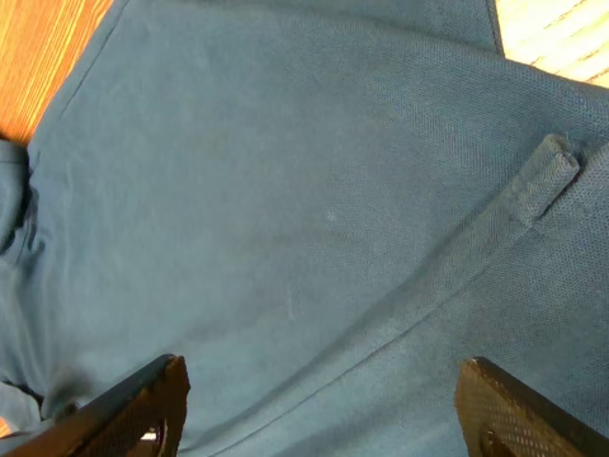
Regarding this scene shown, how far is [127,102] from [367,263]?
21.4cm

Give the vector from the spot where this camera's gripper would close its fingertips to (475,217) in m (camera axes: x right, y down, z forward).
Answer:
(0.071, -0.039, 0.081)

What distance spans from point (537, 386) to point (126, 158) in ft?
0.983

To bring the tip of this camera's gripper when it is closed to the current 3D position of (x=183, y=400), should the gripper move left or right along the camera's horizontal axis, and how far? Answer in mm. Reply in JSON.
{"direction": "left", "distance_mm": 31}

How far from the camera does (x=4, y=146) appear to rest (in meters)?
0.378

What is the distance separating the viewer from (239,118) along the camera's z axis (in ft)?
0.802

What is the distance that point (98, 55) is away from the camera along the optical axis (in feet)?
1.016

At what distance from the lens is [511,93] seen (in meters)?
0.157

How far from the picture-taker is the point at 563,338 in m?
0.164

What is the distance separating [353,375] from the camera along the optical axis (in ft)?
0.750

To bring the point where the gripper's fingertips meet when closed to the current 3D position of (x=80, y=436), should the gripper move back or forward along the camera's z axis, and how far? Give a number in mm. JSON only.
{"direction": "back", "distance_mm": 36}

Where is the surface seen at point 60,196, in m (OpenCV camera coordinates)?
(-0.220, -0.029, 0.379)

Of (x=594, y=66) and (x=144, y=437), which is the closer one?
(x=144, y=437)

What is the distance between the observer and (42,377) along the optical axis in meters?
0.478

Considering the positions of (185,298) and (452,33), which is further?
(185,298)

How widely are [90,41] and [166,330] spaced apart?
22.5 centimetres

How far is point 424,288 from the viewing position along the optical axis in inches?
7.70

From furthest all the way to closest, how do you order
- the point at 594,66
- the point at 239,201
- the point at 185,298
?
1. the point at 185,298
2. the point at 239,201
3. the point at 594,66

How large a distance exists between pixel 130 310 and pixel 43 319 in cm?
17.1

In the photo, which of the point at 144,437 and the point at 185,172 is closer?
the point at 144,437

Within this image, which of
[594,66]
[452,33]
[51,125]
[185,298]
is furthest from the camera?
[51,125]

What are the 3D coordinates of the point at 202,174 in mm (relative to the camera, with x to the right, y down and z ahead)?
(-66, -35, 271)

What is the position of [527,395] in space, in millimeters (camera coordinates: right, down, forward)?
(39, 29, 70)

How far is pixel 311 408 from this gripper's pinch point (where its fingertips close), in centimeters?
17.2

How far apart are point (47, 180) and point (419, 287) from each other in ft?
1.159

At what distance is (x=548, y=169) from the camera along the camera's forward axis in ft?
0.506
